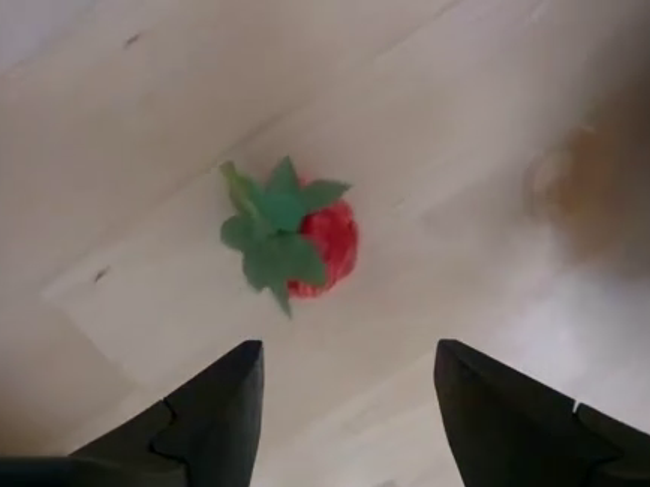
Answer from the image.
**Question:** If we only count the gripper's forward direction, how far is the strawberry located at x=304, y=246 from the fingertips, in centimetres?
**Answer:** Roughly 1.2 cm.

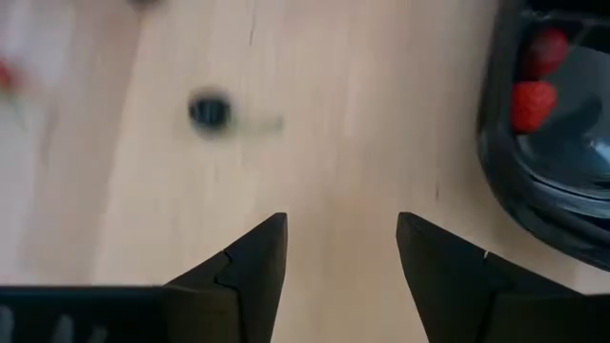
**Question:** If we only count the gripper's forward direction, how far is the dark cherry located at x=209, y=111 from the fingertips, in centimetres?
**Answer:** Roughly 7.8 cm.

